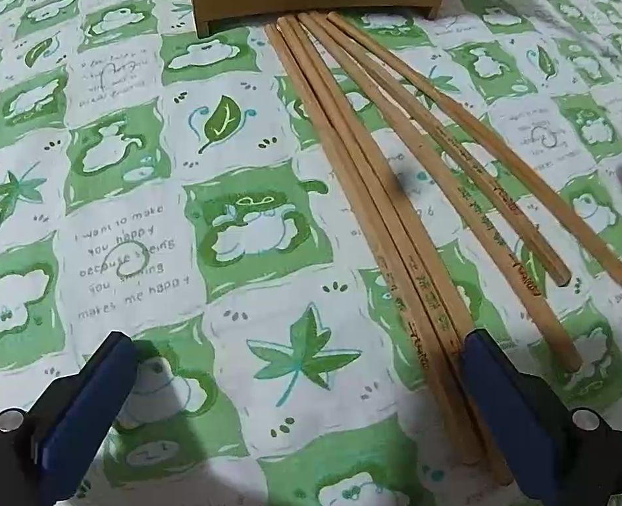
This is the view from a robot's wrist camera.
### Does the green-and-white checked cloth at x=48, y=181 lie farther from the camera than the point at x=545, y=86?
No.

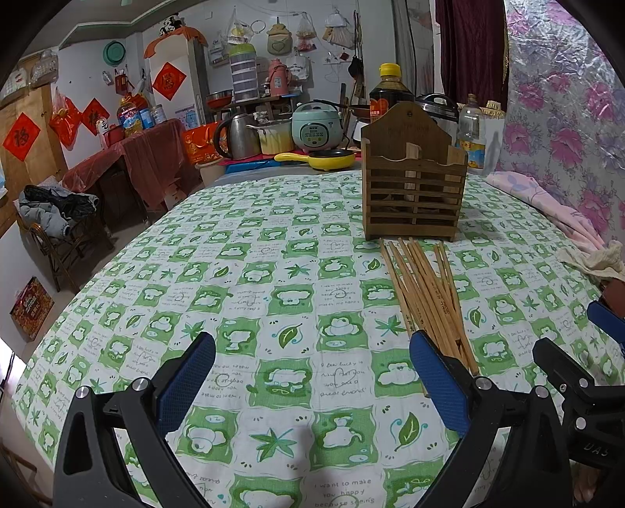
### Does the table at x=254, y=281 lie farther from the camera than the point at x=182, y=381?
Yes.

